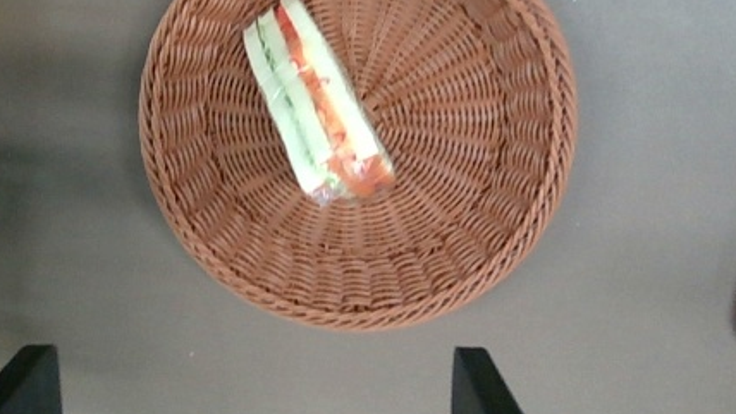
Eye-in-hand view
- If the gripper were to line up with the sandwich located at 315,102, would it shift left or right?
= right
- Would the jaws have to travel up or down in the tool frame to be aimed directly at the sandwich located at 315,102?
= up
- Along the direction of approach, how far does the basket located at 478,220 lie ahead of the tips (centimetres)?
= 31.6
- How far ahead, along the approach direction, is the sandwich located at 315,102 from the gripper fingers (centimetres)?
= 25.1
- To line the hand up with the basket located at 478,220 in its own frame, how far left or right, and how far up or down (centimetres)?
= 13.6 right and 5.7 down
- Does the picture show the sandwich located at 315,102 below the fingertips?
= no
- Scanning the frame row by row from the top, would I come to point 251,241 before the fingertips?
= yes
